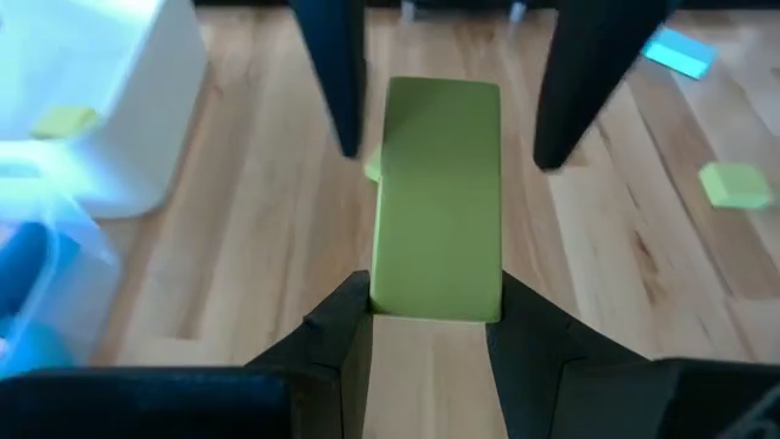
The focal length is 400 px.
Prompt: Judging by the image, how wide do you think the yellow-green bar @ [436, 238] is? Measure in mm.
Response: A grasp on the yellow-green bar @ [436, 238] requires a jaw opening of about 28 millimeters.

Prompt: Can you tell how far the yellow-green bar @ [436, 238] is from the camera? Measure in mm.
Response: The camera sees the yellow-green bar @ [436, 238] at a depth of 89 millimeters.

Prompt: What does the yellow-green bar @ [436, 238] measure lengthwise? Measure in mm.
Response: The real-world length of the yellow-green bar @ [436, 238] comes to approximately 58 millimeters.

